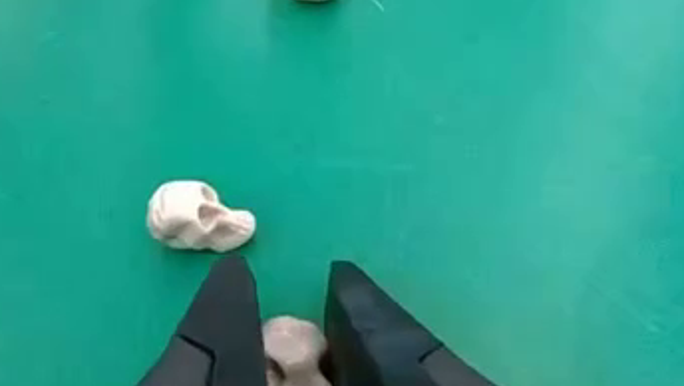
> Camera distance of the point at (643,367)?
Around 4.2 inches.
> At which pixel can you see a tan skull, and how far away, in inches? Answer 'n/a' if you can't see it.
(297,373), 3.7 inches
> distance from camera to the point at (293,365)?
Around 3.7 inches.
